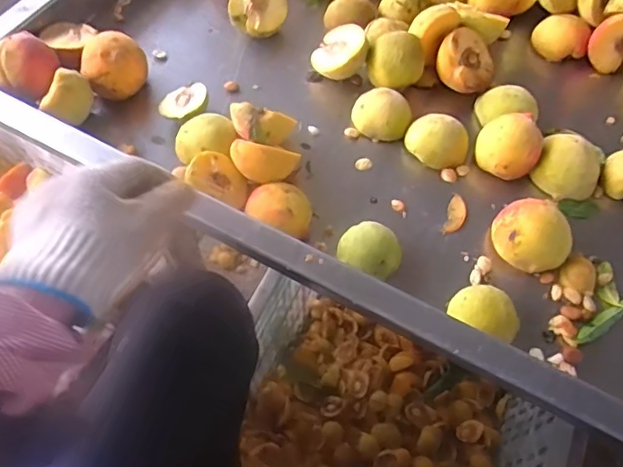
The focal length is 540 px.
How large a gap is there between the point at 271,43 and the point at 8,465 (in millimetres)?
481

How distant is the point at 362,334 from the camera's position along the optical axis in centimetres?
80.0

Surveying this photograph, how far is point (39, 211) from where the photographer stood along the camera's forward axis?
1.052 ft

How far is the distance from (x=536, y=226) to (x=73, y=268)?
352mm

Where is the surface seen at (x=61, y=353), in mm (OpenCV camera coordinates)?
(-136, 65, 294)

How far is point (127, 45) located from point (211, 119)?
0.126 m

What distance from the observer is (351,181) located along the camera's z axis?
51.5 cm

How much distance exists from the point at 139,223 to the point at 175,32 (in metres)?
0.371

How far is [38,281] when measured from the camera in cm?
28.8

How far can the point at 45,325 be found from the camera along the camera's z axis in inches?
11.13

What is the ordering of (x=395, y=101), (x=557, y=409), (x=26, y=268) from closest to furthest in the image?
(x=26, y=268) < (x=557, y=409) < (x=395, y=101)

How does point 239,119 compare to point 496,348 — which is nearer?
point 496,348

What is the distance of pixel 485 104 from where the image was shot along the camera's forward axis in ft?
1.811

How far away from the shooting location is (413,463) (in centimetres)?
66.0

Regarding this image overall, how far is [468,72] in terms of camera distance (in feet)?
1.800

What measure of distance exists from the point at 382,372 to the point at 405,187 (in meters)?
0.325

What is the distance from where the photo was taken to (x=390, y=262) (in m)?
0.452

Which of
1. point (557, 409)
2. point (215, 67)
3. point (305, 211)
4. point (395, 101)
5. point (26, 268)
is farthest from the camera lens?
point (215, 67)

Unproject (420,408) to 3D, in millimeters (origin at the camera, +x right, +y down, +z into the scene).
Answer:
(143, 230, 709)

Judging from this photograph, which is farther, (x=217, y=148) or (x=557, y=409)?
(x=217, y=148)

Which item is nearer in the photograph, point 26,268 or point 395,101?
point 26,268

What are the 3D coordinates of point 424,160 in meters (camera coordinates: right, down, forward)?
(0.108, -0.070, 0.518)

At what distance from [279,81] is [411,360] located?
42.7 cm
